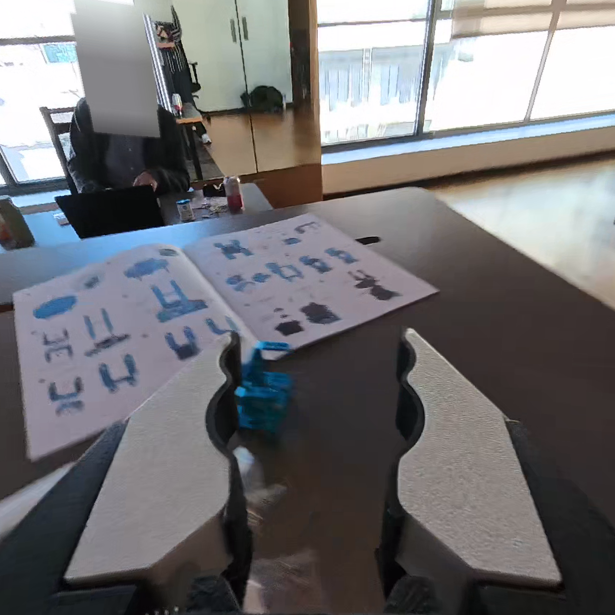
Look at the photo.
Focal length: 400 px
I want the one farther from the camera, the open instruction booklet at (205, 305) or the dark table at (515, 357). The open instruction booklet.
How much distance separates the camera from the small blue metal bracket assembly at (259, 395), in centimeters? Around 27.5 centimeters.
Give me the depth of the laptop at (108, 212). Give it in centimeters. Around 152.2 centimeters.
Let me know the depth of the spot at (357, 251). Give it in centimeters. Around 55.1 centimeters.
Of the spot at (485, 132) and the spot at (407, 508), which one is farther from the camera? The spot at (485, 132).
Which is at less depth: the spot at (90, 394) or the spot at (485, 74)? The spot at (90, 394).
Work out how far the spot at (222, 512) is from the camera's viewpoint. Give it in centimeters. Around 6.7 centimeters.
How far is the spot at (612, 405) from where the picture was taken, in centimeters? Around 30.4 centimeters.
